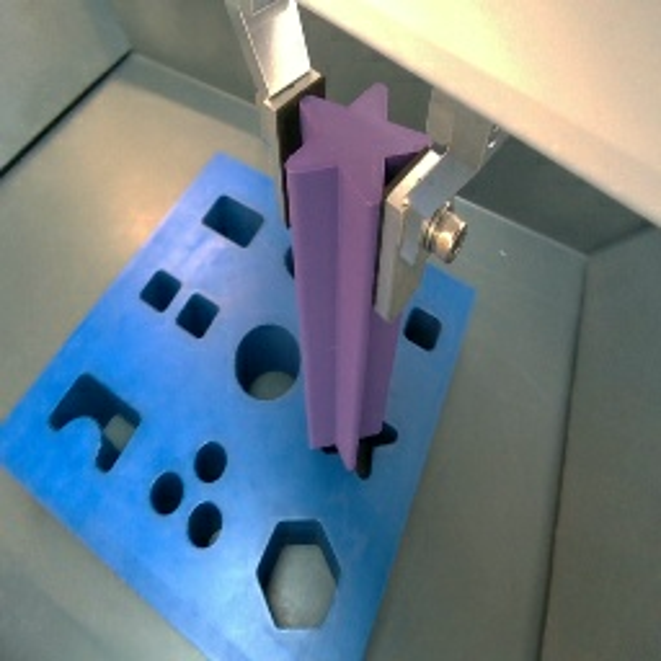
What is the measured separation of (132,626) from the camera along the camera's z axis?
0.24 metres

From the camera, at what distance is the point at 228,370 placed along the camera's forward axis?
25.9 centimetres

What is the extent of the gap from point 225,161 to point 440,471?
0.25 metres

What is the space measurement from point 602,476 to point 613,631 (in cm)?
7.1

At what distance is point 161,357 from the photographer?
261mm

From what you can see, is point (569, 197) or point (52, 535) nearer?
point (52, 535)

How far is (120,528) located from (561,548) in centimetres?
26.8

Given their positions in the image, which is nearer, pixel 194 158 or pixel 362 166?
pixel 362 166

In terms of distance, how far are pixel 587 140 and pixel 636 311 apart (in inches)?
11.81

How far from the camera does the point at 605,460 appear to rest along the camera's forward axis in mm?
264

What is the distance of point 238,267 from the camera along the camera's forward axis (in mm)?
293

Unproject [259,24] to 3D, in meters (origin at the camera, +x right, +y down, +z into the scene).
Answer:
(-0.020, -0.071, 0.123)

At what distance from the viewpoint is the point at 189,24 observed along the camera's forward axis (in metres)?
0.43

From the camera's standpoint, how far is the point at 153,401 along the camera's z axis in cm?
24.8

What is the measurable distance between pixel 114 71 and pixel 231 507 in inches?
17.43

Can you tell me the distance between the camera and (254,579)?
0.682 ft

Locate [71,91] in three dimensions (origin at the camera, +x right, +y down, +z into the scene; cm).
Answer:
(-28.1, -20.0, 44.5)

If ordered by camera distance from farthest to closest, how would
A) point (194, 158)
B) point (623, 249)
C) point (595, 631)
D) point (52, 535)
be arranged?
point (194, 158) > point (623, 249) > point (52, 535) > point (595, 631)

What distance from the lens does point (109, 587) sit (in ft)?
0.82

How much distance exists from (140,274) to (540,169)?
338 millimetres

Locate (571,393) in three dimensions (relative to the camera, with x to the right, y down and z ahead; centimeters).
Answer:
(19.3, 3.7, 31.1)

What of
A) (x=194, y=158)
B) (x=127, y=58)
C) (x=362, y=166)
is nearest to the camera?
(x=362, y=166)

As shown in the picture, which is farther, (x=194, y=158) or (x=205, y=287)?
(x=194, y=158)
